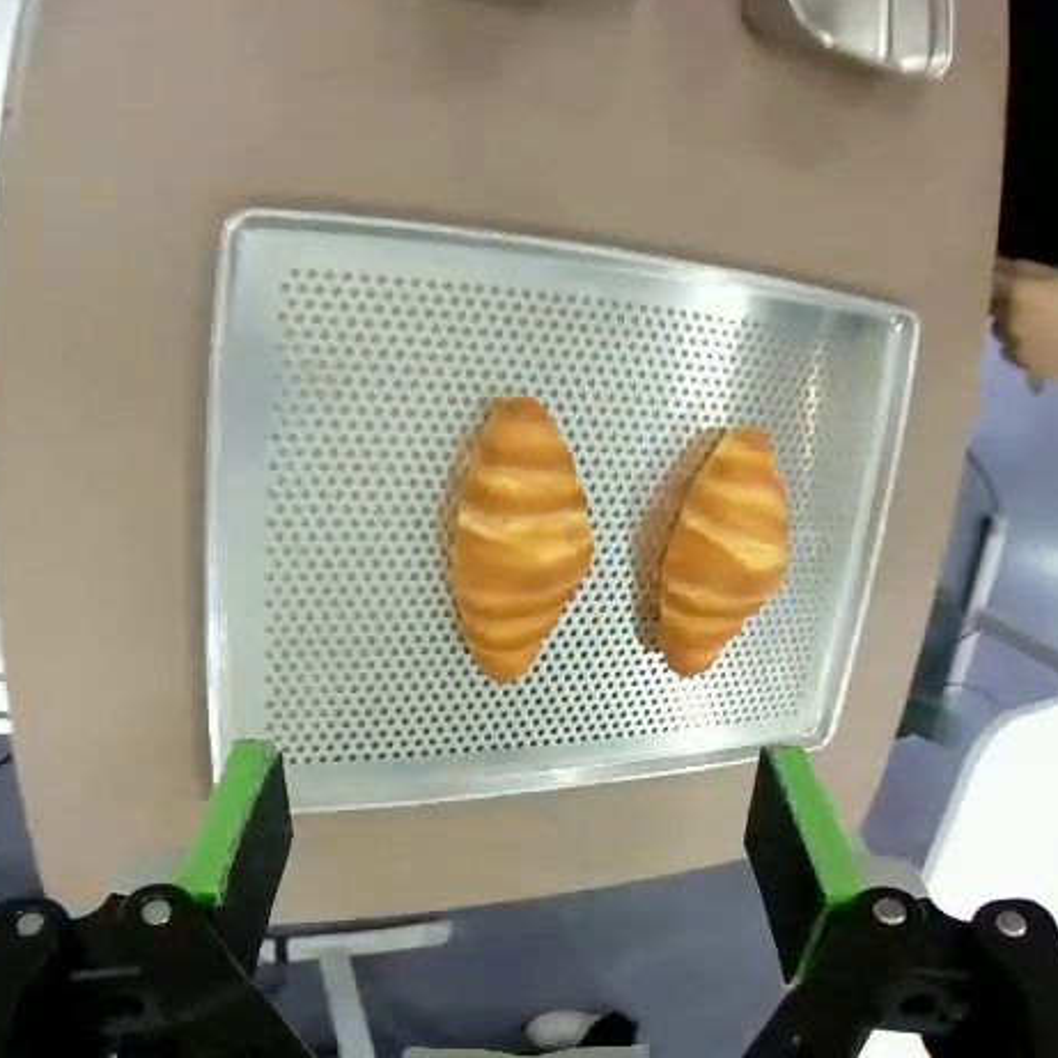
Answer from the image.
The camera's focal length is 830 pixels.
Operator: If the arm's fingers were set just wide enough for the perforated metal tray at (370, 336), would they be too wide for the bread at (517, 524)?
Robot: Yes.
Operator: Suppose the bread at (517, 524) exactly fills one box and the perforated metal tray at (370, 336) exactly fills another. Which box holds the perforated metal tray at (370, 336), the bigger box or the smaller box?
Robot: The bigger box.
